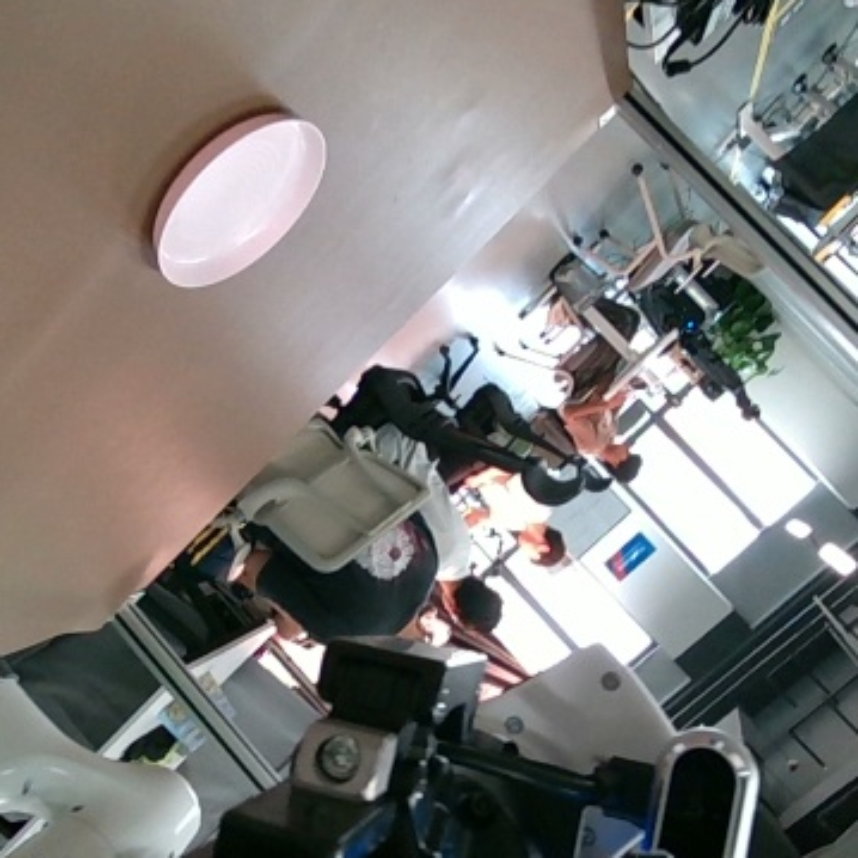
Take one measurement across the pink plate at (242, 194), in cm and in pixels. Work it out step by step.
Actual size ≈ 18.1 cm
Opposite edges: (161, 273), (310, 124)
Size in the image = √((310 − 161)² + (273 − 124)²) = 211 px
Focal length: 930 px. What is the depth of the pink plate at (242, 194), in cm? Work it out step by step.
Distance = focal length × actual size / size in the image = 930 × 18.1 / 211 = 79.8 cm
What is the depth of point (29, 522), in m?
1.054
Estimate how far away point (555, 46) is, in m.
1.057
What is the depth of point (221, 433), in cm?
127.9
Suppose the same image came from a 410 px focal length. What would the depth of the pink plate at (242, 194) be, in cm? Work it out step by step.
Distance = focal length × actual size / size in the image = 410 × 18.1 / 211 = 35.2 cm
